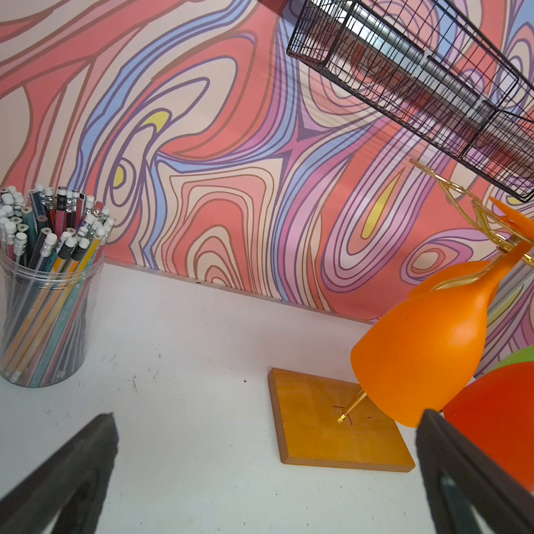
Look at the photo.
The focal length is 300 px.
Looking at this frame, how far are the fingertips from the pencil cup in centimetres?
25.9

